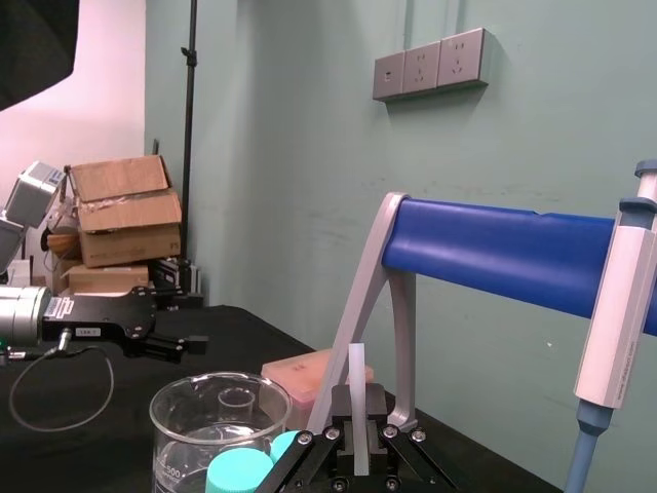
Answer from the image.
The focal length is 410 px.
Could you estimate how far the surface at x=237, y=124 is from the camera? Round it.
148 cm.
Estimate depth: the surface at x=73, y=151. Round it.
227 cm.
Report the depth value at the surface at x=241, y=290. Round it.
151 cm.
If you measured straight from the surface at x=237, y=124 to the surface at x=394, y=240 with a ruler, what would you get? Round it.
126 cm.
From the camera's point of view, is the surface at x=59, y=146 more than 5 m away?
No.
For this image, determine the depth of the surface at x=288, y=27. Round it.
120 cm.
